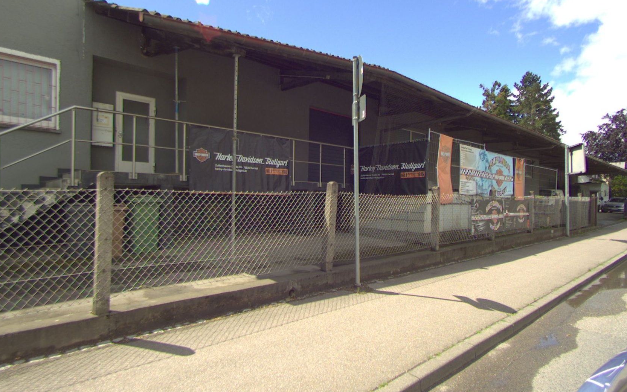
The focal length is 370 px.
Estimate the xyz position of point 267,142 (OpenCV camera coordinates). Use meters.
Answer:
(-1.13, -1.26, 9.03)

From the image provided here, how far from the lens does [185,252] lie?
6.95 metres

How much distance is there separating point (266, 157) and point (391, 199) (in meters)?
3.61

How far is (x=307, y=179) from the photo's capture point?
483 inches

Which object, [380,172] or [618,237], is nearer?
[380,172]

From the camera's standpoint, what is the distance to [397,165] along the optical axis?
1011 cm

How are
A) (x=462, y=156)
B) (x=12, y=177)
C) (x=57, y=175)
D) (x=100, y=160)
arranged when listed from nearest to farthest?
(x=12, y=177) < (x=57, y=175) < (x=100, y=160) < (x=462, y=156)

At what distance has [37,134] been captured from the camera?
719cm

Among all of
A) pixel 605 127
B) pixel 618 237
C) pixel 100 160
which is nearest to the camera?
pixel 100 160

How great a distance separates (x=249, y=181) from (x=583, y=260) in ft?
25.6

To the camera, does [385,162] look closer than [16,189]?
No

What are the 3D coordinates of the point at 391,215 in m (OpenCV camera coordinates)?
(2.12, 0.50, 10.27)

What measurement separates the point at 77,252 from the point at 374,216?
7.31 metres

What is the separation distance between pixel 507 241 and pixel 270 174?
656cm

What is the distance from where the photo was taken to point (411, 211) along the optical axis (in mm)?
9800

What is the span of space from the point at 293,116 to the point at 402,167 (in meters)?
3.92

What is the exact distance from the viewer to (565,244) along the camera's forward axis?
11.2m

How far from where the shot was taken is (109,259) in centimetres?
628

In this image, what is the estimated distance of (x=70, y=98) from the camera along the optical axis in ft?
24.9

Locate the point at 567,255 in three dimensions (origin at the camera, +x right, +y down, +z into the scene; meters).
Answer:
(6.03, 1.37, 9.14)

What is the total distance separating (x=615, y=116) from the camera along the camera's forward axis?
219 feet

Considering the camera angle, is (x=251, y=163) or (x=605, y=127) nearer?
(x=251, y=163)

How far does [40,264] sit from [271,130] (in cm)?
702
